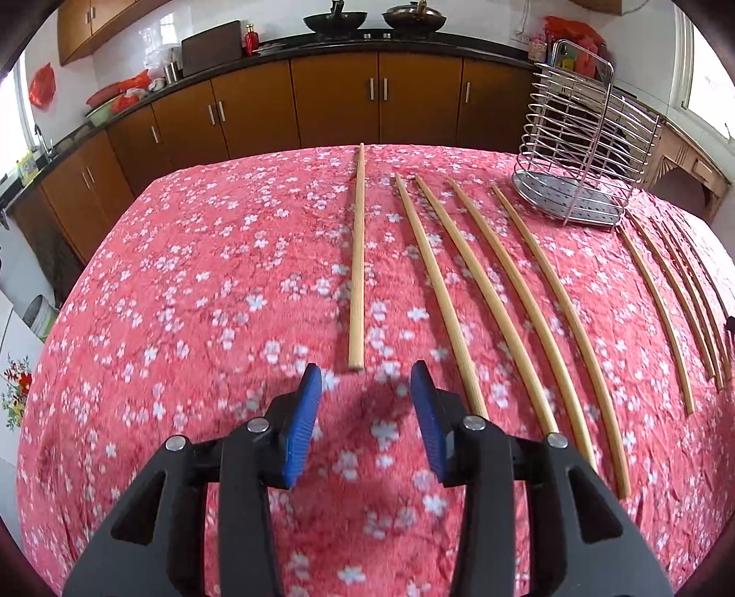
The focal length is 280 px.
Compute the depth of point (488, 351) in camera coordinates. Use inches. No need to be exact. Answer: 5 inches
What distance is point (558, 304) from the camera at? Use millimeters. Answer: 150 millimeters
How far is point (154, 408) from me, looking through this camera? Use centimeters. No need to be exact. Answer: 11 centimeters
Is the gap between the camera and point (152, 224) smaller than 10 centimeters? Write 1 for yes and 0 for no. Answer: 0
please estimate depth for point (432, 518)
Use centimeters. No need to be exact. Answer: 9 centimeters
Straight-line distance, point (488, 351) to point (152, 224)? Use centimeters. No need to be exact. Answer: 30 centimeters
